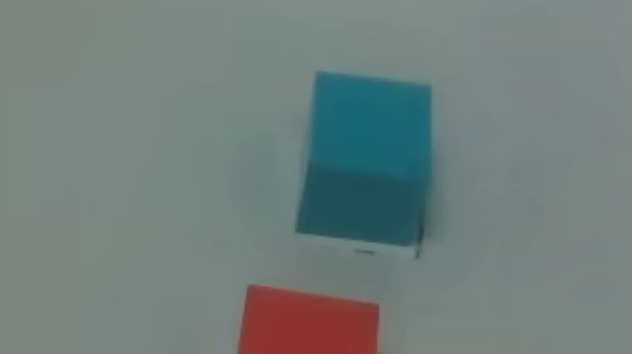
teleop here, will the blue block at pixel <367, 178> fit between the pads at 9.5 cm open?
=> Yes.
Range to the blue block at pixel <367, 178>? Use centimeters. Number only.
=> 40.0
